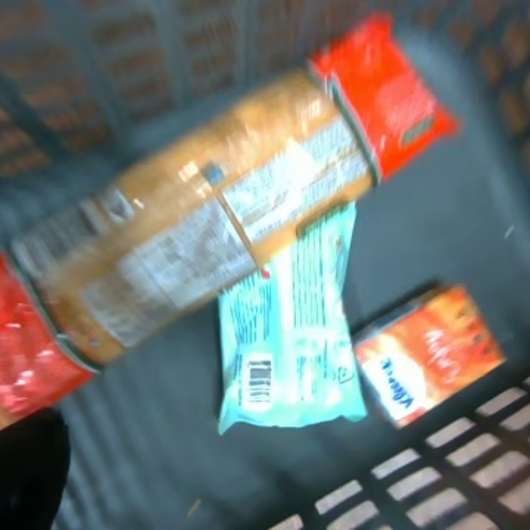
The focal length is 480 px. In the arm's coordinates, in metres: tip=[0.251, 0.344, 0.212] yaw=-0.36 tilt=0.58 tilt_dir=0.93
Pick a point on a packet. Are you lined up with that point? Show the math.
Packet: at (287, 358)
Where the gripper would land: (240, 359)
Offset right in the picture ~ 0.025 m
Offset up in the picture ~ 0.001 m
Picture right, in the arm's axes = (cos(yaw), sin(yaw)) = (cos(-0.36), sin(-0.36)) = (0.936, -0.352)
Picture up, in the arm's axes = (-sin(yaw), cos(yaw)) = (0.352, 0.936)
Move = offset right * picture right + offset up * picture up = 0.025 * (0.936, -0.352) + 0.001 * (0.352, 0.936) = (0.024, -0.008) m
Goal = tip + move = (0.251, 0.344) + (0.024, -0.008) = (0.275, 0.336) m
Distance to move = sqrt(0.024**2 + (-0.008)**2) = 0.025 m
Lined up (within 0.02 m)? 0.025 >= 0.02, so no
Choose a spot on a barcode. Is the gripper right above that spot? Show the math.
Barcode: at (258, 370)
Where the gripper would land: (240, 359)
Offset right in the picture ~ 0.010 m
Offset up in the picture ~ -0.006 m
Picture right, in the arm's axes = (cos(yaw), sin(yaw)) = (cos(-0.36), sin(-0.36)) = (0.936, -0.352)
Picture up, in the arm's axes = (-sin(yaw), cos(yaw)) = (0.352, 0.936)
Move = offset right * picture right + offset up * picture up = 0.010 * (0.936, -0.352) + (-0.006) * (0.352, 0.936) = (0.007, -0.009) m
Goal = tip + move = (0.251, 0.344) + (0.007, -0.009) = (0.258, 0.335) m
Distance to move = sqrt(0.007**2 + (-0.009)**2) = 0.011 m
Lined up (within 0.02 m)? 0.011 < 0.02, so yes
